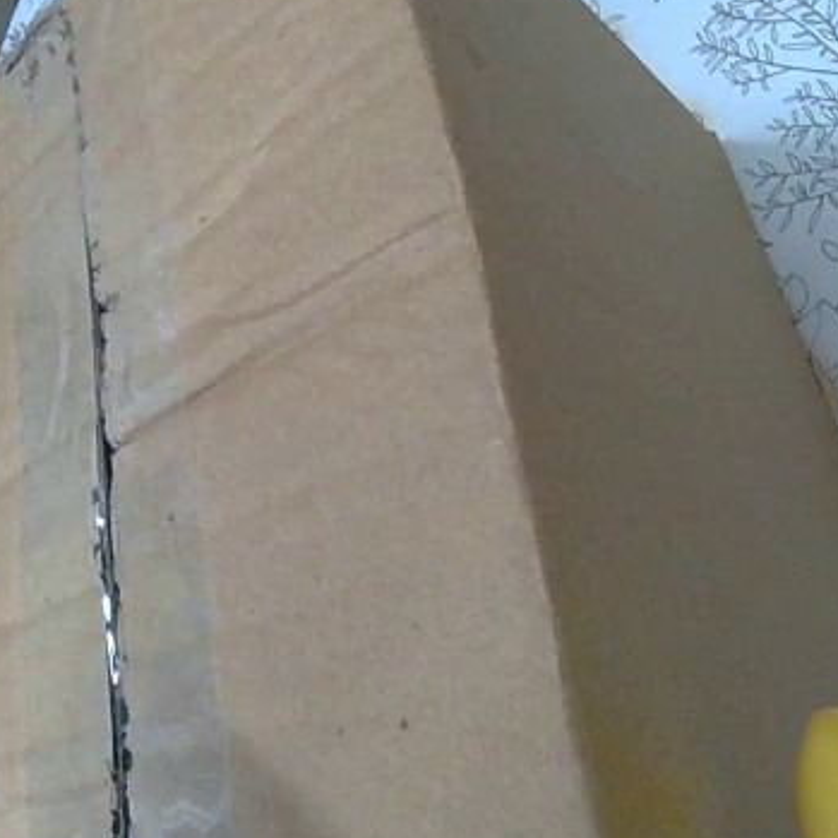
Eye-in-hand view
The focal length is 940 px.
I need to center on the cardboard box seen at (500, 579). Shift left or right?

Right.

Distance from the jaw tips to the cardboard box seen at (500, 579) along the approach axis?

Approx. 0.7 cm.

